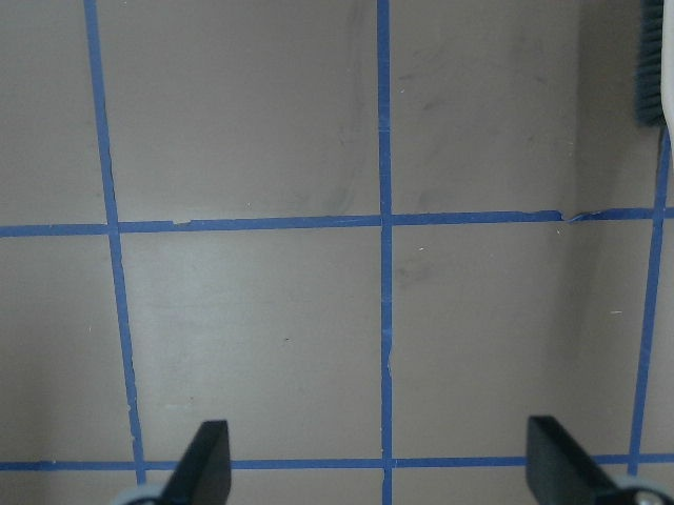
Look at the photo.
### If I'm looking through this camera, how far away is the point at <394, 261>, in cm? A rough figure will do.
44

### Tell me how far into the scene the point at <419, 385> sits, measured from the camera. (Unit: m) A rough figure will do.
0.46

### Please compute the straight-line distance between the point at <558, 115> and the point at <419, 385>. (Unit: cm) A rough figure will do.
27

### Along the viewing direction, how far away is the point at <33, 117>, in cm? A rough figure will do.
42

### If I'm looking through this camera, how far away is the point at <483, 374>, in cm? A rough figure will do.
46

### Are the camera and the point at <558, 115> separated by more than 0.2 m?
Yes.

